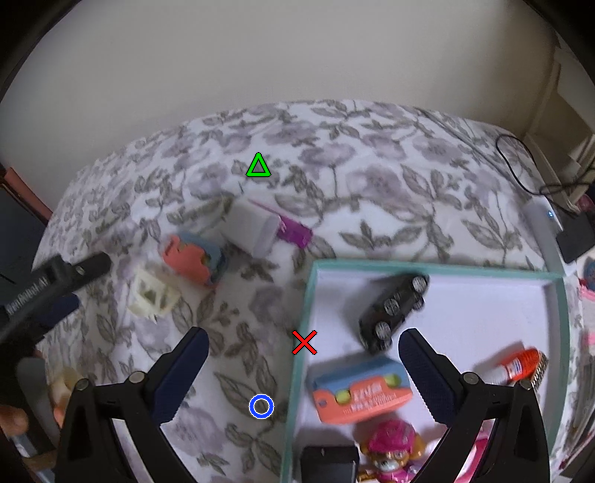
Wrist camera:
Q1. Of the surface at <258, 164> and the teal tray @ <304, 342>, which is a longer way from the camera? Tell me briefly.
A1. It would be the surface at <258, 164>.

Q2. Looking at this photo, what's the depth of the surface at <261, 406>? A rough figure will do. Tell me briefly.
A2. 162 millimetres or so.

